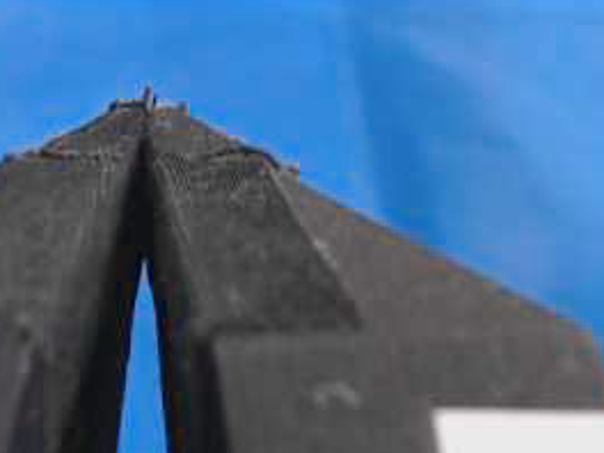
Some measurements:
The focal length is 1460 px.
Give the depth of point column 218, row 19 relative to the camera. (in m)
Point column 218, row 19 has a depth from the camera of 0.629 metres.

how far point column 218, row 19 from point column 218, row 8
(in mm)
Point column 218, row 19 and point column 218, row 8 are 8 millimetres apart.

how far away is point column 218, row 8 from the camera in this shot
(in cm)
Point column 218, row 8 sits 63.5 centimetres from the camera.

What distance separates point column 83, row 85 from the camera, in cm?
Relative to the camera, point column 83, row 85 sits at a depth of 58.7 centimetres.

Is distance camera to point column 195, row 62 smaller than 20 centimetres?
No

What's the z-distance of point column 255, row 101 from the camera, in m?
In this image, the depth of point column 255, row 101 is roughly 0.588 metres.

